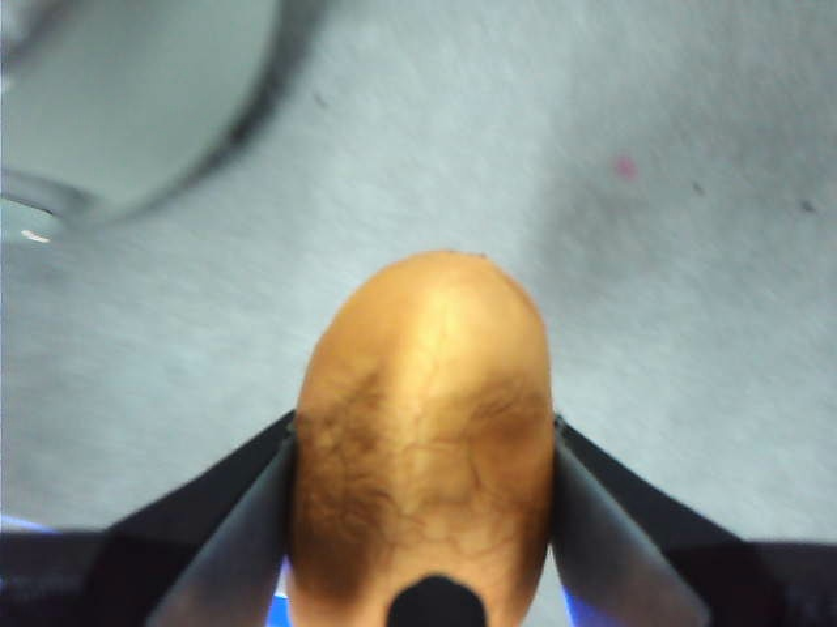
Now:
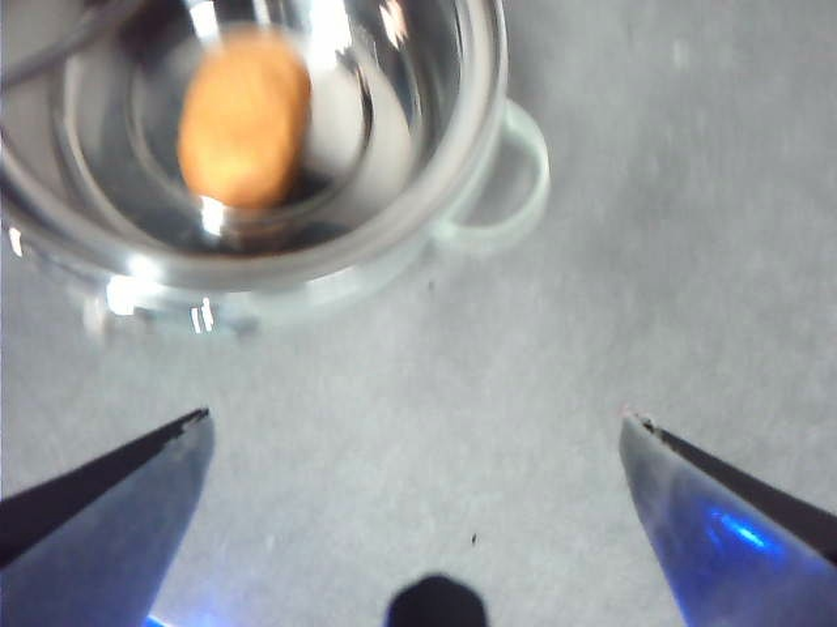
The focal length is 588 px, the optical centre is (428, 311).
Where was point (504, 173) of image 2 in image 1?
out of view
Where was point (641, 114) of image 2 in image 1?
out of view
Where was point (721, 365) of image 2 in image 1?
[742, 53]
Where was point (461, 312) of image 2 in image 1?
[365, 117]
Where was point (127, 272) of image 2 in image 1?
out of view
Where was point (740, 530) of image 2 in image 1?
on the gripper
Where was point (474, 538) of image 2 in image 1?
hidden
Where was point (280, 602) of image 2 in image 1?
hidden
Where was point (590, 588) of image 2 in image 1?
[638, 397]
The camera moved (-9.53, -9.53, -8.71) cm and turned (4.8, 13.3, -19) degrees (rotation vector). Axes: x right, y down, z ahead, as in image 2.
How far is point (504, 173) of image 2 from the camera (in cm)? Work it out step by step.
In image 1: out of view, so can't triangulate
Estimated depth ≈ 40.8 cm
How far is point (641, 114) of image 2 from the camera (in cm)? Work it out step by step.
In image 1: out of view, so can't triangulate
Estimated depth ≈ 42.9 cm
